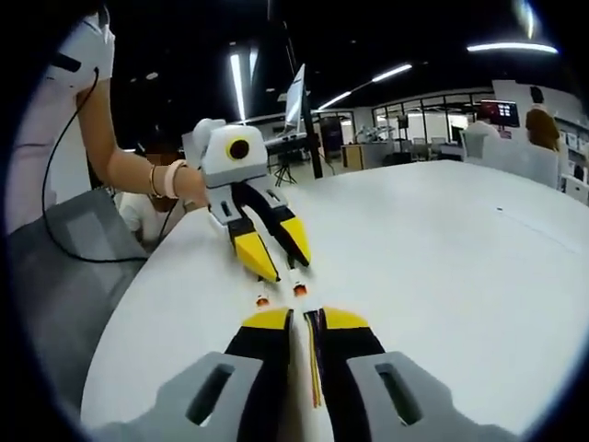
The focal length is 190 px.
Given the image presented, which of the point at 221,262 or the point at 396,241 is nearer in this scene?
the point at 396,241

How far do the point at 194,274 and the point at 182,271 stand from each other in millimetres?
30

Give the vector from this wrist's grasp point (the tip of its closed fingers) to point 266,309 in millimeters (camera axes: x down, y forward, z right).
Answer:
(14, 16, -40)

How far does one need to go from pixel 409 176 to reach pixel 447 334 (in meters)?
0.506

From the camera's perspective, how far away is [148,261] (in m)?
0.257

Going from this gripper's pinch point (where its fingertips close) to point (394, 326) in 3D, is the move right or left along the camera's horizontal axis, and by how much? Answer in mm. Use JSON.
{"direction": "right", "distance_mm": 50}

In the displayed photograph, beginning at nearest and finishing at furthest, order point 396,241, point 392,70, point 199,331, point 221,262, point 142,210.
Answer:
point 199,331
point 396,241
point 221,262
point 142,210
point 392,70

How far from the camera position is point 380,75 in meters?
3.302

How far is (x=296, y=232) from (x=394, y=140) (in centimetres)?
556.8

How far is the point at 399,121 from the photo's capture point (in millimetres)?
3824

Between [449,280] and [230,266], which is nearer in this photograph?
[449,280]

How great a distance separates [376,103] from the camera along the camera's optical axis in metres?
4.832

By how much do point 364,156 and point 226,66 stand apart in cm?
383.1

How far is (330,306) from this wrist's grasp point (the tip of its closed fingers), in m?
0.016

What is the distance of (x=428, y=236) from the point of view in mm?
196

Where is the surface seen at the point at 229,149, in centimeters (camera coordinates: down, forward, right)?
(-7.7, 18.0, -7.5)

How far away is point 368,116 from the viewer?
16.624 feet

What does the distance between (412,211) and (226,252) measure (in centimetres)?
28.1

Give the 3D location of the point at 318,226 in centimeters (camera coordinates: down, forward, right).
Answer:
(0.4, 27.5, 2.4)

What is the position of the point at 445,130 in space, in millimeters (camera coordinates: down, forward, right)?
(-2567, 3755, 3934)

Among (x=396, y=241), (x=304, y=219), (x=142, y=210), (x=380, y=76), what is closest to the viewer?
(x=396, y=241)

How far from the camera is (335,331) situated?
80mm

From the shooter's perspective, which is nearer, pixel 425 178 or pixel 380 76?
pixel 425 178

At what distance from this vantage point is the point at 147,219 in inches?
21.14

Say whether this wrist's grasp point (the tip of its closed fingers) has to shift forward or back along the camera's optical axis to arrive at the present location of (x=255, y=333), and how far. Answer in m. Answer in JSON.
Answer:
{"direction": "back", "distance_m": 0.050}

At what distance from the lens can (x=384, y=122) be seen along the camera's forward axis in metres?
4.987

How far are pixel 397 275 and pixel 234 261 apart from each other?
181mm
